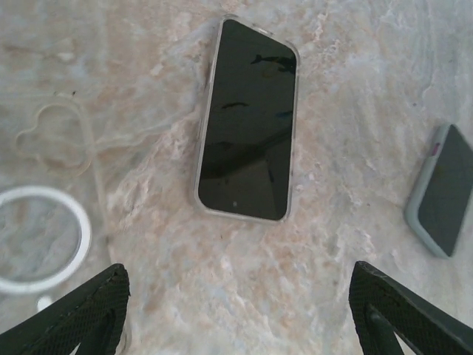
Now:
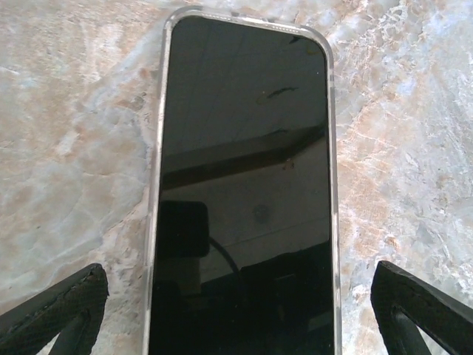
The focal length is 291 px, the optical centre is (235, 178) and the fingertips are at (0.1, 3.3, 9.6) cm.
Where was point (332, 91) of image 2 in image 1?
[298, 78]
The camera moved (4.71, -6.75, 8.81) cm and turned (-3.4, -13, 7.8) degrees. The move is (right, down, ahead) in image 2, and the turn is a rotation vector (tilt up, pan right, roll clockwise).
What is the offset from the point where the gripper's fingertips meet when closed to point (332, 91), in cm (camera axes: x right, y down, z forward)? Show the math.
In image 1: (298, 78)
Lens distortion: small
Corrected for the turn = (298, 78) rotated by (3.4, 13, -7.8) degrees = (357, 37)
Disparity in y = 37 − 91 = -54 px
Pixels from centre = 37 − 178 = -141 px
Depth = (focal length × move down − pixels from centre × move ahead) ÷ disparity = (291 × (-6.75) − (-141) × 8.81) ÷ (-54) = (-1964.25 − (-1242.21)) ÷ (-54) = -722.04 ÷ (-54) = 13.4 cm
Right of the camera = (x − centre x) × depth ÷ focal length = (332 − 235) × 13.4 ÷ 291 = 4.5 cm
Down from the camera = (y − centre y) × depth ÷ focal length = (91 − 178) × 13.4 ÷ 291 = -4.0 cm
From the fingertips = (right, down, depth) − fingertips = (4.5, -4.0, 13.4) − (0.1, 3.3, 9.6) = (4.4, -7.3, 3.8) cm
If I closed now, would that point be between the fingertips? no
